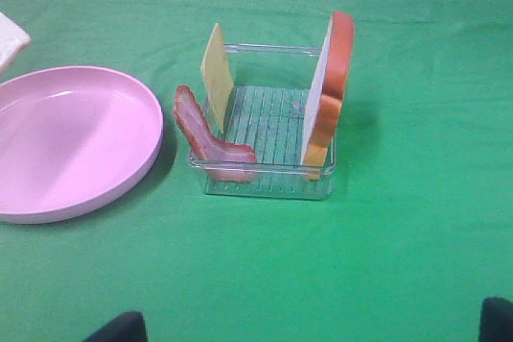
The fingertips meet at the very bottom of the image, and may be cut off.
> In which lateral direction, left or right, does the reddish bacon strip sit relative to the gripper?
Left
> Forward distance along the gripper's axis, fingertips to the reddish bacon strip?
~342 millimeters
